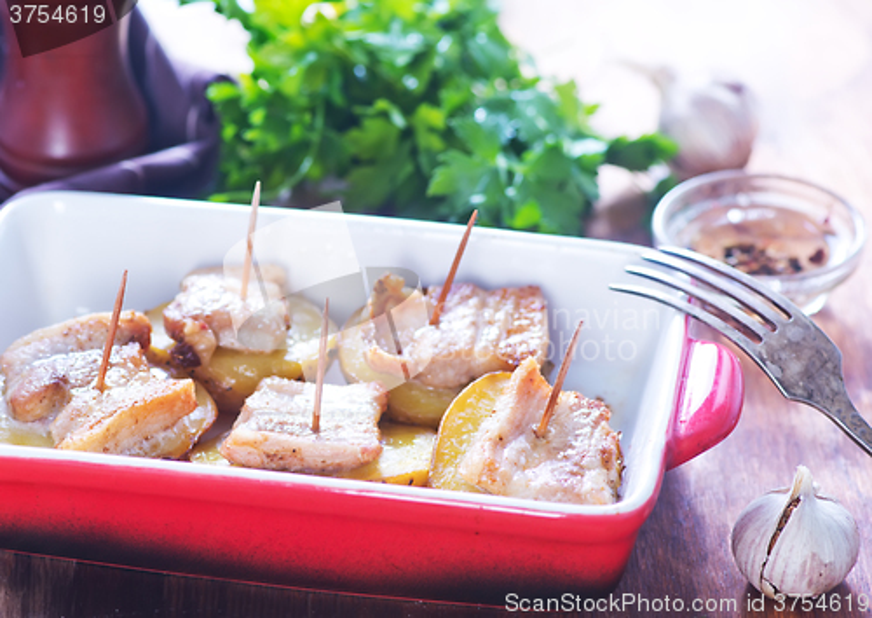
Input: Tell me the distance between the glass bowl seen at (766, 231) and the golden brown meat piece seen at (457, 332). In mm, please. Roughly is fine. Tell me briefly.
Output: Just about 204 mm.
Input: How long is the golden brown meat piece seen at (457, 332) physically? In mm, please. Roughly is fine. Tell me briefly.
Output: 71 mm.
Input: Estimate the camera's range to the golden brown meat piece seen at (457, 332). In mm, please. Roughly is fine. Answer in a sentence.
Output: I'd say 525 mm.
